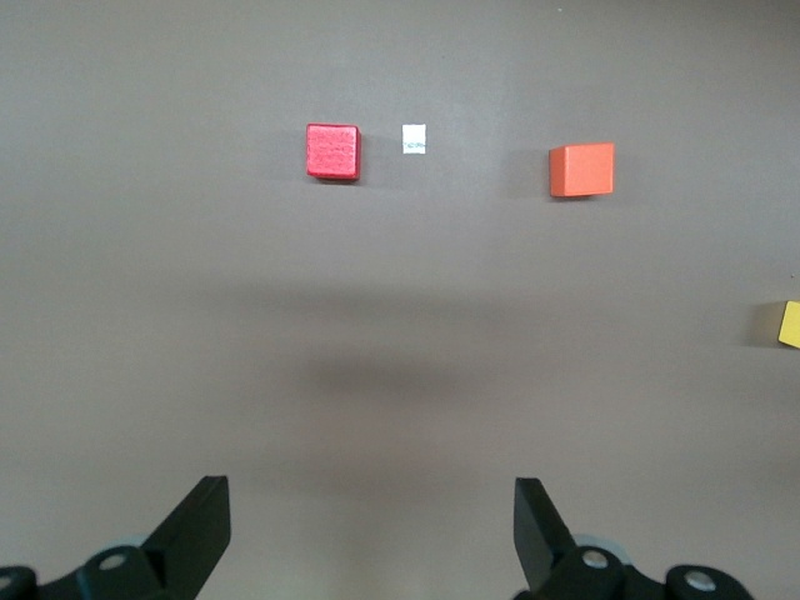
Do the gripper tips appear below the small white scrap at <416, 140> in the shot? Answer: Yes
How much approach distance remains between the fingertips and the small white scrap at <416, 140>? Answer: ~37.4 cm
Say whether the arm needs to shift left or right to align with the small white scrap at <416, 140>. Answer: Right
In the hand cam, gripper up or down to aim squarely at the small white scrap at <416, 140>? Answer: Up
